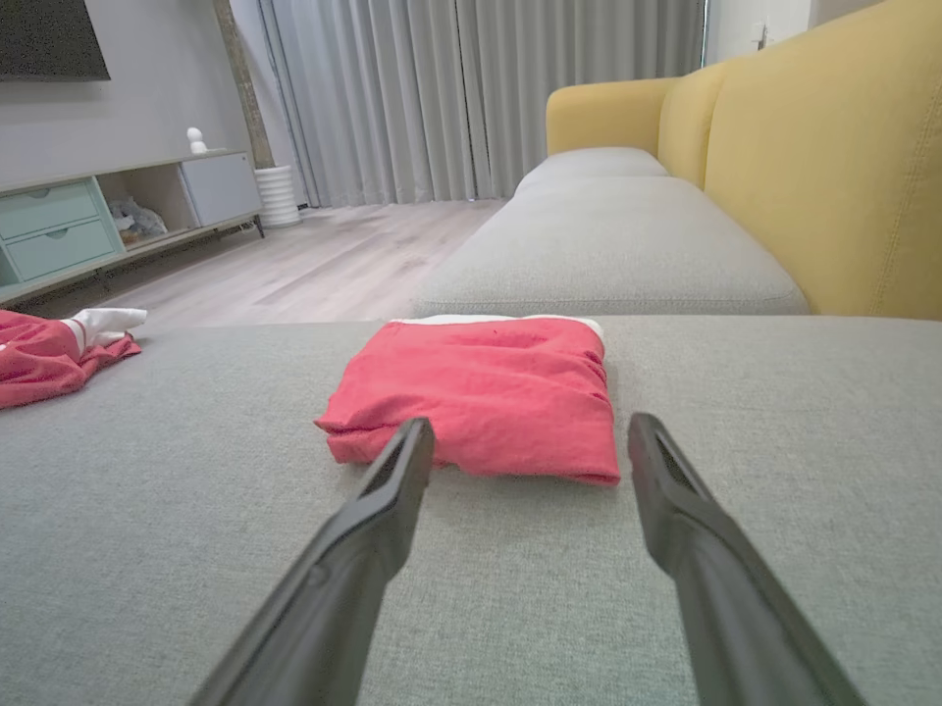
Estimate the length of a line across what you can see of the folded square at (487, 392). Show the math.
True size ≈ 15.6 cm
Edge pixels: (340, 381), (611, 402)
Apparent size = √((611 − 340)² + (402 − 381)²) = 272 px
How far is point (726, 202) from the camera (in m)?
1.163
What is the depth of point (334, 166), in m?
3.638
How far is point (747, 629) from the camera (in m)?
0.063
